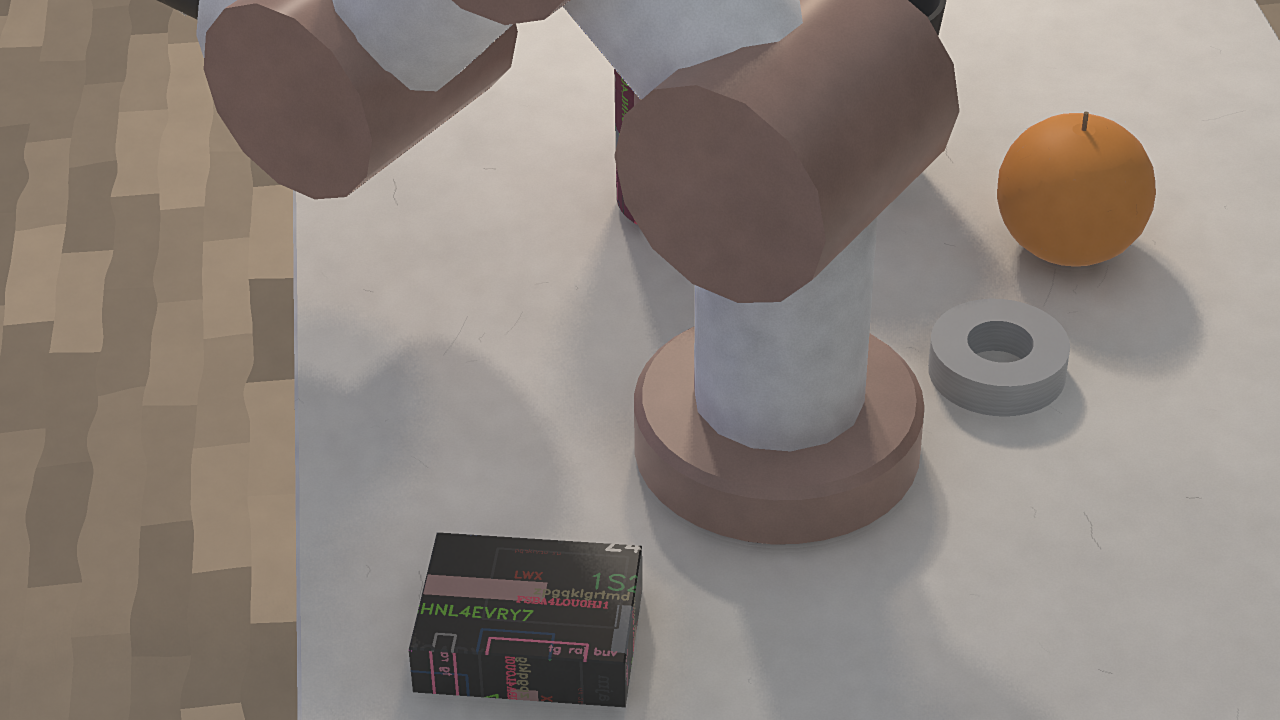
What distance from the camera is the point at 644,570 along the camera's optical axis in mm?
1053

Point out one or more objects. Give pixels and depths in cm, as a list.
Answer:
- box (527, 620): 99.2 cm

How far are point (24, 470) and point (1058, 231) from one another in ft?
3.924

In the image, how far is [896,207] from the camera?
1262mm

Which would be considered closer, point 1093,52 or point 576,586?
point 576,586

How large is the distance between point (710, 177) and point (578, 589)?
18.6cm

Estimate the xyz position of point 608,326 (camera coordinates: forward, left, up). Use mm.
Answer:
(1186, 16, 17)

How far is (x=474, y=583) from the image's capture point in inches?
39.72

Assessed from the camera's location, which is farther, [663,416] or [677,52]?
[663,416]

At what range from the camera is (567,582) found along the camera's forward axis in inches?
39.72

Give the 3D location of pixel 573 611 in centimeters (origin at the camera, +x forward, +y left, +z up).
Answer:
(99.6, 2.8, -10.6)

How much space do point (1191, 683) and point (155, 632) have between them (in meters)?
1.138

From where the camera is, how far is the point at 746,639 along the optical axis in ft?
3.348

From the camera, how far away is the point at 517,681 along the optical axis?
0.986 m

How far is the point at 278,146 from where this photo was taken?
3.667ft

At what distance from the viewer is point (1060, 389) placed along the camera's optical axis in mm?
1141

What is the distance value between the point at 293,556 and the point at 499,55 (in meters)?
0.950

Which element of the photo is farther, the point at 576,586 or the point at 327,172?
the point at 327,172
